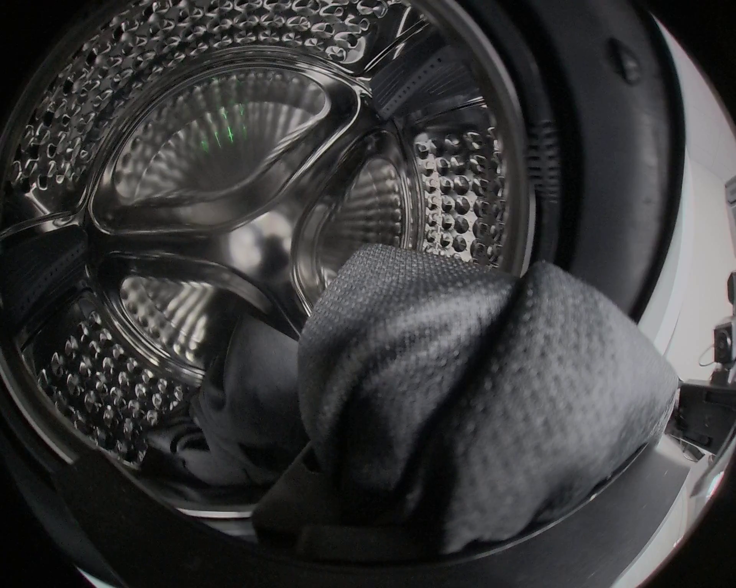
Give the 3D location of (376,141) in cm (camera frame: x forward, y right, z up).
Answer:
(24.6, 1.3, 22.1)

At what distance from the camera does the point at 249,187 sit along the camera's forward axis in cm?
18.1

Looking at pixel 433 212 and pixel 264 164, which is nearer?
pixel 264 164

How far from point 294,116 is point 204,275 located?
221 mm

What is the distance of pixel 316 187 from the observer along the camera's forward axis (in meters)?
0.224

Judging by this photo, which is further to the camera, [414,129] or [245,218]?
[414,129]

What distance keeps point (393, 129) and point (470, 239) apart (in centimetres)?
20.0

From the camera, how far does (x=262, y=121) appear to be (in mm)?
161

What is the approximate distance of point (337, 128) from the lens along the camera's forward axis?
8.30 inches

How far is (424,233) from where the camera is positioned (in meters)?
0.314

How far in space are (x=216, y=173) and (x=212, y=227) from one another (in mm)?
59

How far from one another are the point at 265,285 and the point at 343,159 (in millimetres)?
192

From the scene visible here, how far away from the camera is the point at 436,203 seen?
271mm

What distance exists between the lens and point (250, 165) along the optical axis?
6.88 inches

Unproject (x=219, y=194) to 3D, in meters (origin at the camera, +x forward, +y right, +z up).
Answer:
(0.169, -0.157, 0.106)

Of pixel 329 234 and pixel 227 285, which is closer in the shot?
pixel 227 285

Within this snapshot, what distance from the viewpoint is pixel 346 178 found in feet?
0.811
